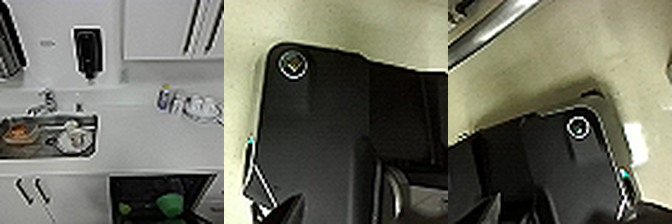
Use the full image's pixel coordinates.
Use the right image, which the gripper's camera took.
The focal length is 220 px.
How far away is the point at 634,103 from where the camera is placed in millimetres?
799

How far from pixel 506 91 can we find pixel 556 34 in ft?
1.051

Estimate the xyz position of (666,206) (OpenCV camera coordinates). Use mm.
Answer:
(374, 336, 808)

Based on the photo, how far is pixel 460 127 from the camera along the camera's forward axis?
1030 mm

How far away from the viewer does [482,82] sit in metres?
0.961

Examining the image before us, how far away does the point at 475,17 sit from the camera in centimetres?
93.1

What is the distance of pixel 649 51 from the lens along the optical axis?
30.34 inches

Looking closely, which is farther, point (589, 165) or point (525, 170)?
point (525, 170)

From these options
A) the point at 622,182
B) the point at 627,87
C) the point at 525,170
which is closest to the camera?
the point at 622,182

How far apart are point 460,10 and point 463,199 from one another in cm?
77.1

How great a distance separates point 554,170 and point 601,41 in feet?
1.640

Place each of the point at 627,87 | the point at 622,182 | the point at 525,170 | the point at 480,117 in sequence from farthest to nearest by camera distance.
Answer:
the point at 480,117
the point at 627,87
the point at 525,170
the point at 622,182

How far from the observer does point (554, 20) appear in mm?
841

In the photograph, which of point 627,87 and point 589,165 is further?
point 627,87

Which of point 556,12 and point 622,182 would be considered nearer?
point 622,182

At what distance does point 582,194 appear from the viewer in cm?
56.2

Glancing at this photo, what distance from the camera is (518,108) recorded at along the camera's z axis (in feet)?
3.040

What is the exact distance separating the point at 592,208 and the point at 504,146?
1.061 ft

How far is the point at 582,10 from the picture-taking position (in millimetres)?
810

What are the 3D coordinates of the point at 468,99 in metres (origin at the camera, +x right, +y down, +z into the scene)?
(-0.440, -0.063, 0.995)

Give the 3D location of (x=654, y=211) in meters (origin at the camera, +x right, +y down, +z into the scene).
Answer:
(0.041, 0.044, 0.100)

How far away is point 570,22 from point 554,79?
0.224m

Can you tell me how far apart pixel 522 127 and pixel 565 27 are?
447mm
